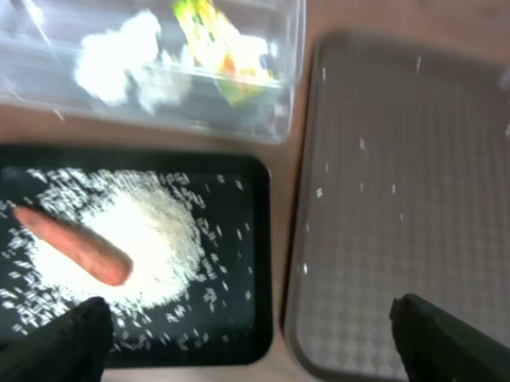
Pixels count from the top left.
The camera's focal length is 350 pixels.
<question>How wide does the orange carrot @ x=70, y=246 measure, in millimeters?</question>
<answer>32 mm.</answer>
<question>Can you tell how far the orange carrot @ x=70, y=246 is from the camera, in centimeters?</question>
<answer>30.2 cm.</answer>
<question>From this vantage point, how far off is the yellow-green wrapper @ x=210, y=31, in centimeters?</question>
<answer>36.7 cm.</answer>
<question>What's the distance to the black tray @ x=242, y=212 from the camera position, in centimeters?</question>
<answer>35.7 cm.</answer>
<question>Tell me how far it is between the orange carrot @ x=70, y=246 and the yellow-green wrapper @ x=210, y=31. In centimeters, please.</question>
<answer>25.7 cm.</answer>
